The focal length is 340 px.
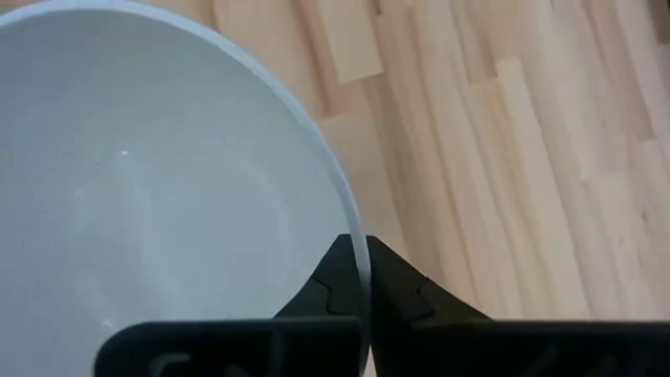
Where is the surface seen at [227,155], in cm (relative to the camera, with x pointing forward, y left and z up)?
(12.9, 4.0, 1.3)

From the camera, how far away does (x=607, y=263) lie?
301mm

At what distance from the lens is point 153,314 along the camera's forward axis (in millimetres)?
144

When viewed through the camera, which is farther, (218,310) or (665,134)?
(665,134)

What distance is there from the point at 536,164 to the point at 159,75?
1.008ft

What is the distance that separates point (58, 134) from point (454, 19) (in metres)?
0.310

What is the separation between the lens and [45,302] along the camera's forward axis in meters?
0.136

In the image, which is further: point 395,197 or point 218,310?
point 395,197

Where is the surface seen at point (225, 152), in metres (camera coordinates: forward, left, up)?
(0.129, 0.041, 0.015)

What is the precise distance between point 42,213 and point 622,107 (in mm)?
417

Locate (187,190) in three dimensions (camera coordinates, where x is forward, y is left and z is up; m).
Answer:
(0.138, 0.059, 0.000)

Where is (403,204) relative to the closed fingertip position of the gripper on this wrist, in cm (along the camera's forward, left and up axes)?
(20.0, -5.3, 0.6)

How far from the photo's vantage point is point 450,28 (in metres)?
0.306

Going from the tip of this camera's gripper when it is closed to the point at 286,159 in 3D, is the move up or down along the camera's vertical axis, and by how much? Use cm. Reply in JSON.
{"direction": "up", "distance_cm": 2.9}

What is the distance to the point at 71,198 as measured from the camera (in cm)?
13.6

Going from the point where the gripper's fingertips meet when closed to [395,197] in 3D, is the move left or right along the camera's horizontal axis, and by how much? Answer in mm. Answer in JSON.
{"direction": "right", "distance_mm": 45}

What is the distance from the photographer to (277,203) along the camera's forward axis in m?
0.129

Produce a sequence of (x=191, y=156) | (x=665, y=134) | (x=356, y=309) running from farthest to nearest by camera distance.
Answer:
(x=665, y=134)
(x=191, y=156)
(x=356, y=309)

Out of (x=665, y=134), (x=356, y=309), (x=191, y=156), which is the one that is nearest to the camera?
(x=356, y=309)

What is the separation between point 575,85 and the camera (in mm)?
302

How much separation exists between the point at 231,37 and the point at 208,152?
0.755 feet

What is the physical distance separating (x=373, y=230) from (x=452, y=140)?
109 mm

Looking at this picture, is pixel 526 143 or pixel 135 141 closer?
pixel 135 141

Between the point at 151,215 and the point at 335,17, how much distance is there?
25.2cm

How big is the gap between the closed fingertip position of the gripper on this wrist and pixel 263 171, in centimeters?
4.8

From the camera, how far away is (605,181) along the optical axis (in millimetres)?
301

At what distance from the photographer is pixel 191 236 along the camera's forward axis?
5.57 inches
